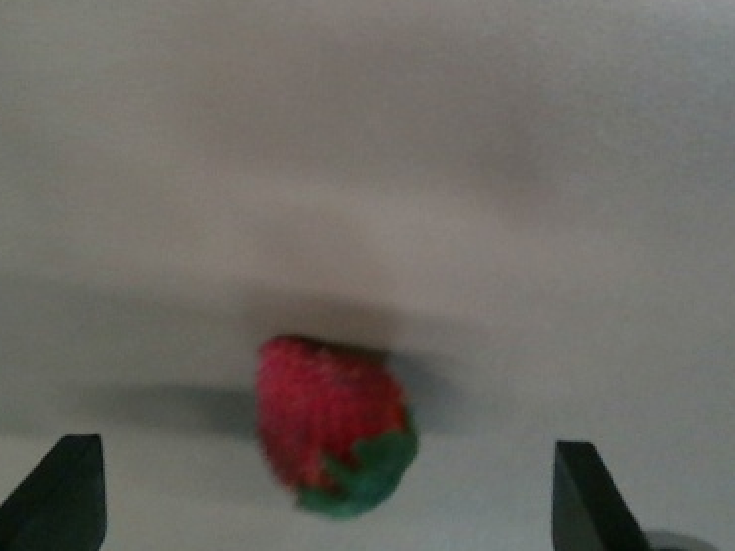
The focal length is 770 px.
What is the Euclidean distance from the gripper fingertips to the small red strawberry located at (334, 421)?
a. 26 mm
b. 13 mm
b
